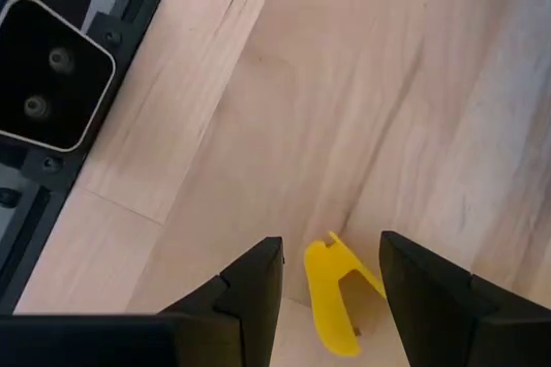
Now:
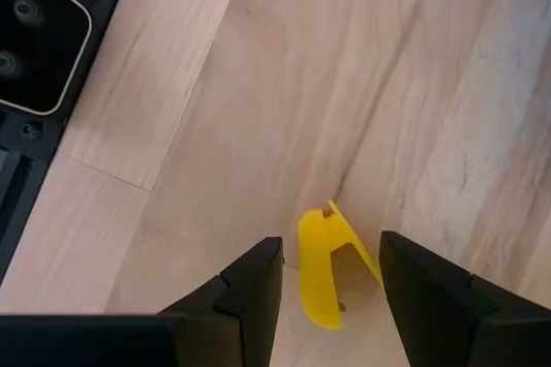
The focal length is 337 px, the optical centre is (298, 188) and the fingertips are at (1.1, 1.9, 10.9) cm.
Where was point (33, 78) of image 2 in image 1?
[59, 118]
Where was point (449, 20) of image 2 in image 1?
[448, 71]
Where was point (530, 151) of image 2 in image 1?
[526, 195]
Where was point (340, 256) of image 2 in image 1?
[348, 283]
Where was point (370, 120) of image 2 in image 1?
[374, 161]
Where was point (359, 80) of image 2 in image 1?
[363, 124]
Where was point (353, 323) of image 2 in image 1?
[368, 348]
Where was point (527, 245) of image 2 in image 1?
[524, 283]
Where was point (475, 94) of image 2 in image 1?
[473, 140]
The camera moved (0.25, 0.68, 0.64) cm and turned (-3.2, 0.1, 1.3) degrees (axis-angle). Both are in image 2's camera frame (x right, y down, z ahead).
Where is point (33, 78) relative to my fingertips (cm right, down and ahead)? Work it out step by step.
Match in image 1: (59, 118)
Lens distortion: small
With the camera's turn undone = (59, 118) rotated by (3.2, -0.1, -1.3) degrees = (53, 104)
Parallax in y = 104 - 78 = 26 px
Pixels from centre = 104 - 188 = -84 px
Depth = (focal length · move down - pixels from centre · move ahead) / parallax = (337 · 0.68 - (-84) · 0.64) / 26 = (229.16 - (-53.76)) / 26 = 282.92 / 26 = 10.9 cm
Right of the camera = (x - centre x) · depth / focal length = (33 - 298) · 10.9 / 337 = -8.6 cm
Down from the camera = (y - centre y) · depth / focal length = (78 - 188) · 10.9 / 337 = -3.6 cm
Offset = (right, down, depth) - fingertips = (-8.6, -3.6, 10.9) - (1.1, 1.9, 10.9) = (-9.7, -5.5, 0.0) cm
Would the fingertips close on that exact spot? no
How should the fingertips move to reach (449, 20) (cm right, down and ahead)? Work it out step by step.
Match in image 1: (448, 71)
Lens distortion: small
With the camera's turn undone = (448, 71) rotated by (3.2, -0.1, -1.3) degrees = (448, 46)
Parallax in y = 46 - 20 = 26 px
Pixels from centre = 46 - 188 = -142 px
Depth = (focal length · move down - pixels from centre · move ahead) / parallax = (337 · 0.68 - (-142) · 0.64) / 26 = (229.16 - (-90.88)) / 26 = 320.04 / 26 = 12.3 cm
Right of the camera = (x - centre x) · depth / focal length = (449 - 298) · 12.3 / 337 = 5.5 cm
Down from the camera = (y - centre y) · depth / focal length = (20 - 188) · 12.3 / 337 = -6.1 cm
Offset = (right, down, depth) - fingertips = (5.5, -6.1, 12.3) - (1.1, 1.9, 10.9) = (4.4, -8.0, 1.4) cm
Would the fingertips close on that exact spot? no
